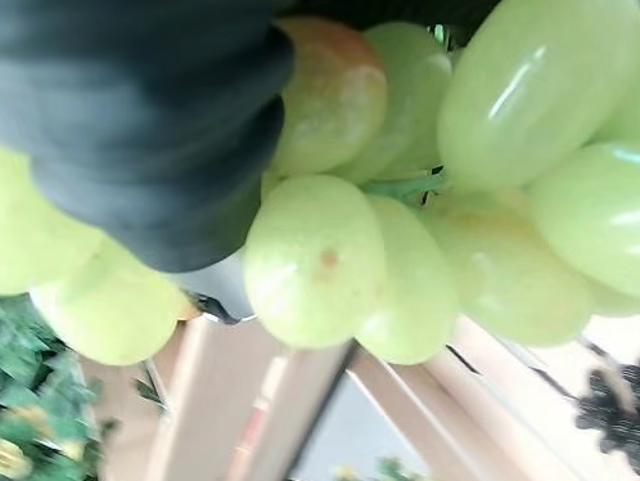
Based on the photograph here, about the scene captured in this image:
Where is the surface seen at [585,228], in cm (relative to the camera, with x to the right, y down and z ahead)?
(4.7, -0.2, 7.1)

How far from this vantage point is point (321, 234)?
0.070 metres

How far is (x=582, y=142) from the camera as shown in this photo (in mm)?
70

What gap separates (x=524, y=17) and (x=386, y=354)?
6.7cm

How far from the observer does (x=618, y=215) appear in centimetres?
6.7

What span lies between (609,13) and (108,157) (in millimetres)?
74

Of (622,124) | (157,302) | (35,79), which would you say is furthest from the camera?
(157,302)

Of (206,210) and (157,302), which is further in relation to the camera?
(157,302)

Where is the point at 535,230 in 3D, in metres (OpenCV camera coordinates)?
(0.045, -0.002, 0.085)

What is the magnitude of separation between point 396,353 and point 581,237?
1.65 inches

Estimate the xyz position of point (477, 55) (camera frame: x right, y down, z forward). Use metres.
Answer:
(0.027, -0.032, 0.071)

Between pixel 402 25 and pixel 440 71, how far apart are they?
0.012m

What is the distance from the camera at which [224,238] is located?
0.234 ft

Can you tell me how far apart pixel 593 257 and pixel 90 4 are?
83 millimetres

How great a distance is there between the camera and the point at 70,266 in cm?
8.3

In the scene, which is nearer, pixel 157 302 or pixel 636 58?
pixel 636 58

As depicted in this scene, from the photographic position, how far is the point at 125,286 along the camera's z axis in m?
0.095

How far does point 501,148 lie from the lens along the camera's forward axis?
7.2cm

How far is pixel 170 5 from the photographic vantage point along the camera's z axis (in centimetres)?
4.4

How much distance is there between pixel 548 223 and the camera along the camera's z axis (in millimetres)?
78

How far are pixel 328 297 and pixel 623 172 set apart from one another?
0.053m

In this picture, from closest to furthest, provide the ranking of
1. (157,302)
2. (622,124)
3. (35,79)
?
(35,79) < (622,124) < (157,302)
